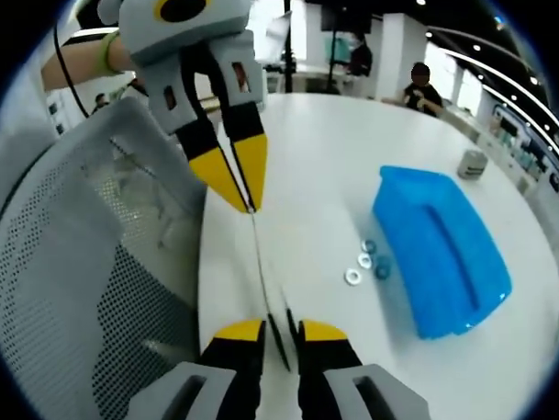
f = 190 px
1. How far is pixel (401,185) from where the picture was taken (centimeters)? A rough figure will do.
19
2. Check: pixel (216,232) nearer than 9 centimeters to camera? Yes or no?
no
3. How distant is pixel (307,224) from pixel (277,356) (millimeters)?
124
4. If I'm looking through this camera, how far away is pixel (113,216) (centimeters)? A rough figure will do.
13
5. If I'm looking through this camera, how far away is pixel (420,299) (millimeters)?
116
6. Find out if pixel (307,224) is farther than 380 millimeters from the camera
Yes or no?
no
